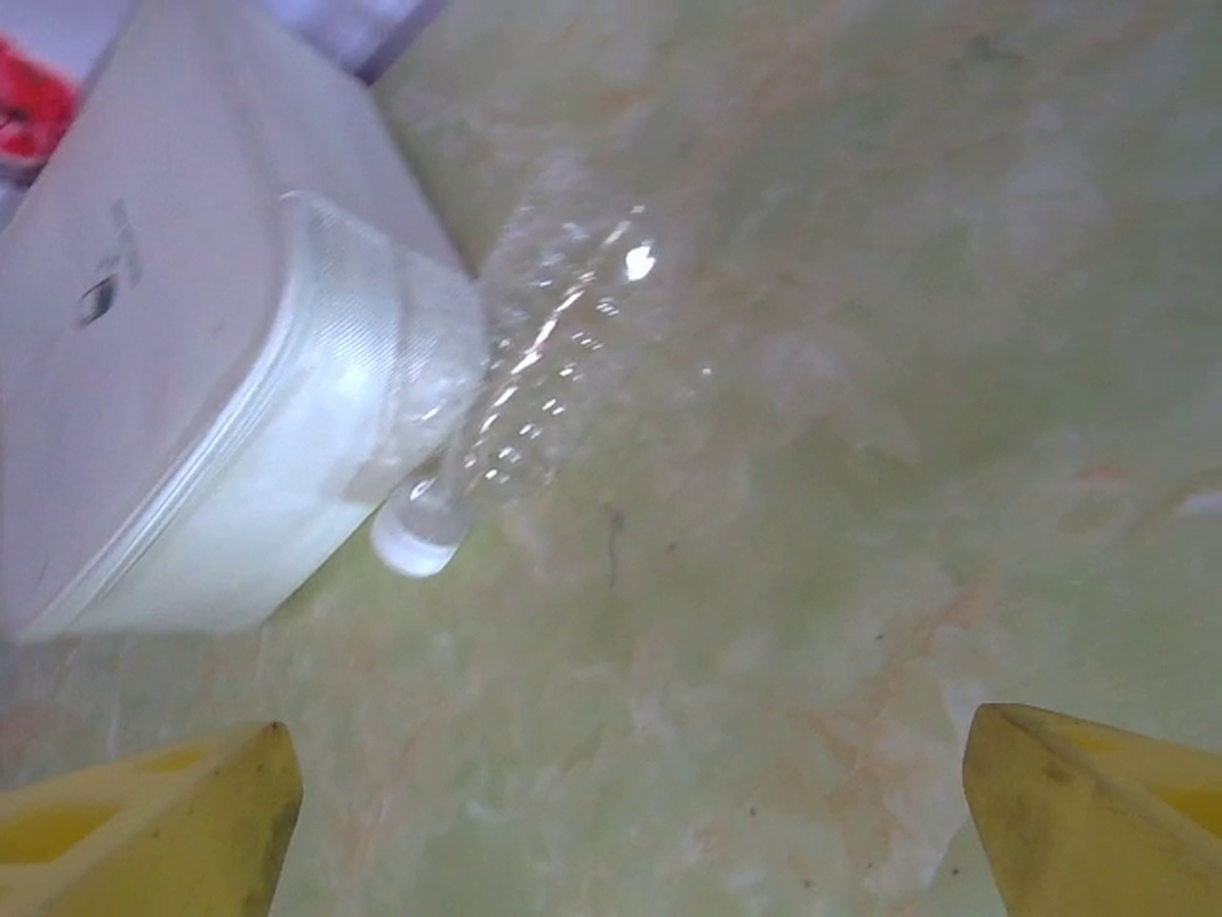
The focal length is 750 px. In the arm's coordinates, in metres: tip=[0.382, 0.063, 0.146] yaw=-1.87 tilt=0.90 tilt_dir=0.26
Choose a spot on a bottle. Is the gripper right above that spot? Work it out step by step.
Bottle: pixel (531, 373)
Spot straight below the gripper: (904, 711)
Gap right in the image ≈ -0.125 m
Gap up in the image ≈ 0.127 m
Image right, in the arm's axes = (cos(yaw), sin(yaw)) = (cos(-1.87), sin(-1.87)) = (-0.295, -0.956)
Image up, in the arm's axes = (-sin(yaw), cos(yaw)) = (0.956, -0.295)
Move = gap right · image right + gap up · image up = -0.125 · (-0.295, -0.956) + 0.127 · (0.956, -0.295) = (0.158, 0.082) m
Target = tip + move = (0.382, 0.063) + (0.158, 0.082) = (0.540, 0.145) m
Distance to move = √(0.158² + 0.082²) = 0.178 m
Lined up (within 0.02 m)? 0.178 ≥ 0.02, so no
